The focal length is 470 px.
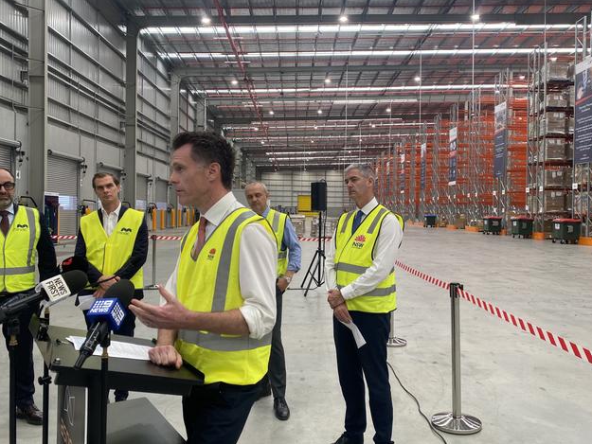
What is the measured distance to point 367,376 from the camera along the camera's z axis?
9.58 ft

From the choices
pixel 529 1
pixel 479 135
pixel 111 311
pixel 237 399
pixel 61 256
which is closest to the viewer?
pixel 111 311

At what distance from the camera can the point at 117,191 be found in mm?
3858

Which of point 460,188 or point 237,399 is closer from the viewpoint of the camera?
point 237,399

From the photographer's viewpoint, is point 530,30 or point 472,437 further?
point 530,30

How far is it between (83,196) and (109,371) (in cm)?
1777

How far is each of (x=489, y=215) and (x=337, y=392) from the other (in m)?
26.3

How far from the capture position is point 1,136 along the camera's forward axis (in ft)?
39.9

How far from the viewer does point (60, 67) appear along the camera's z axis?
15.4 m

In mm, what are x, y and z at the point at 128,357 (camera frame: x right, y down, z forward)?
(-579, 468, 1612)

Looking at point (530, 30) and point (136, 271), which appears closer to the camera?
point (136, 271)

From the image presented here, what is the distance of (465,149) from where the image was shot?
29.8 meters

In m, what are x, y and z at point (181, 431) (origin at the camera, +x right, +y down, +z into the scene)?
(-0.83, 1.52, 3.40)

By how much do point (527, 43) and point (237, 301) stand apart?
25.3 metres

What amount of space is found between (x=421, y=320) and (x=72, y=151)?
14.3m

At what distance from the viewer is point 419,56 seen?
78.9 ft

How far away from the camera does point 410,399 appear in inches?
157

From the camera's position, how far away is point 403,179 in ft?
129

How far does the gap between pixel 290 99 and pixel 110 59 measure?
14077 millimetres

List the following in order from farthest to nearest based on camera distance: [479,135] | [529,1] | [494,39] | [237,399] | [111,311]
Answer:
[479,135], [494,39], [529,1], [237,399], [111,311]

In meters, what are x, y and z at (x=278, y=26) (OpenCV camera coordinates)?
(-0.79, -8.54, 20.52)

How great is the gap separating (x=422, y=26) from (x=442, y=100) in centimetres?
1201

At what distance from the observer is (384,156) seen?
51661mm
